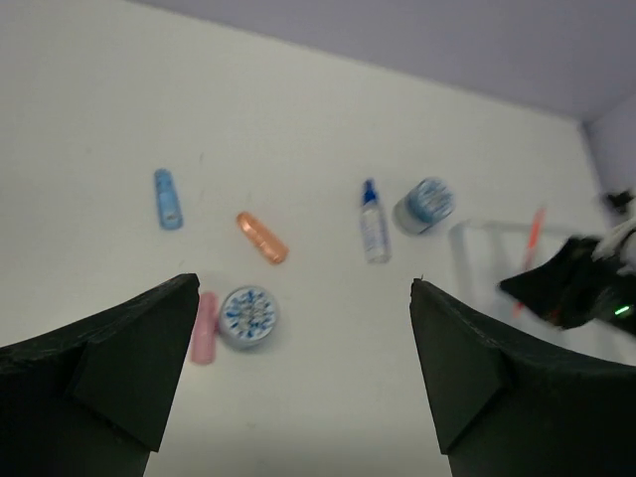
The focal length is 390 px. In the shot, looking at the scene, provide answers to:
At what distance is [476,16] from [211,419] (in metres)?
0.721

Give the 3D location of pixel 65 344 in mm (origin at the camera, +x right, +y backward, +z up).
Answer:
(-52, -80, -21)

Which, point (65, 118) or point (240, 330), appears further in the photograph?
point (65, 118)

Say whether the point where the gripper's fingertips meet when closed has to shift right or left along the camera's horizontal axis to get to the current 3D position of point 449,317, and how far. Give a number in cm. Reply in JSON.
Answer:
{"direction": "right", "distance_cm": 4.1}

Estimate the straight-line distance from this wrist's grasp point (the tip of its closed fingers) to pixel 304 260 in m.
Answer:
0.392

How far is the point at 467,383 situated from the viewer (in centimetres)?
9.1

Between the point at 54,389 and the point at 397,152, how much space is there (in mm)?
649

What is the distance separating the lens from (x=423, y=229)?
0.592m

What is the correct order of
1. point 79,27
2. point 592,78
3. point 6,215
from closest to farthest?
point 6,215 → point 79,27 → point 592,78

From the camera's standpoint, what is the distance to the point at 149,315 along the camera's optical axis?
0.108 metres

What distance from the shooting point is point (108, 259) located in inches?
18.21

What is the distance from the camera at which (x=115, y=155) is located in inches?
20.10

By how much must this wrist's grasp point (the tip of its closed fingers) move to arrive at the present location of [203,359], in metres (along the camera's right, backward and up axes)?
(-0.127, -0.301, -0.119)

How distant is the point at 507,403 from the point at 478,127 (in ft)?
2.557

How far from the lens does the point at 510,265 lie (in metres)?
0.651

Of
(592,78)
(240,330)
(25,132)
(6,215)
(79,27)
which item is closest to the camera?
(240,330)

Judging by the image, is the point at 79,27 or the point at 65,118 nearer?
the point at 65,118

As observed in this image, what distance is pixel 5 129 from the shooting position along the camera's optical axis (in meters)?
0.478

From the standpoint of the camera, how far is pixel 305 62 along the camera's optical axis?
67.5 centimetres

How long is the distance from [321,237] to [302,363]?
0.579 ft

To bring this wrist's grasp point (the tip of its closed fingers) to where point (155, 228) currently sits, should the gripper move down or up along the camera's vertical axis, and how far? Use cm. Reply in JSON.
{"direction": "up", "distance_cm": 3.4}

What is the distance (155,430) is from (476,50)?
79.3cm

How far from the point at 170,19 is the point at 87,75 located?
169 mm

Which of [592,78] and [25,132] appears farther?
[592,78]

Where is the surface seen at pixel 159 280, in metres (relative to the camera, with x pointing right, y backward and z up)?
(-0.193, -0.473, -0.047)

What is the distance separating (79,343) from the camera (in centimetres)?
8.1

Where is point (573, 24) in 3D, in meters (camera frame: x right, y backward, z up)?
(0.435, -0.657, 0.371)
